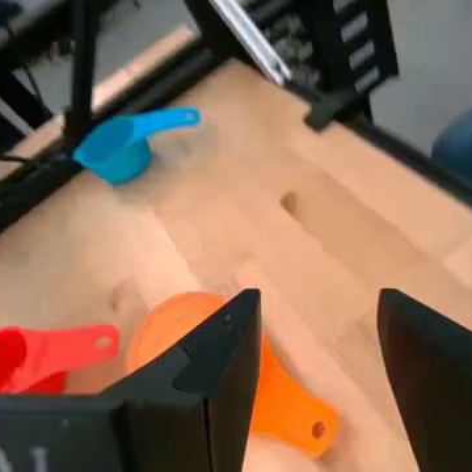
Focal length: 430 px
> To push the red cup located at <20, 361> off the nearer of the photo's left and right edges, which side of it do I poke, right or left?
right
> From the camera, which is not to the left of the other, the blue measuring cup located at <113, 152> or the red cup located at <20, 361>?
the blue measuring cup
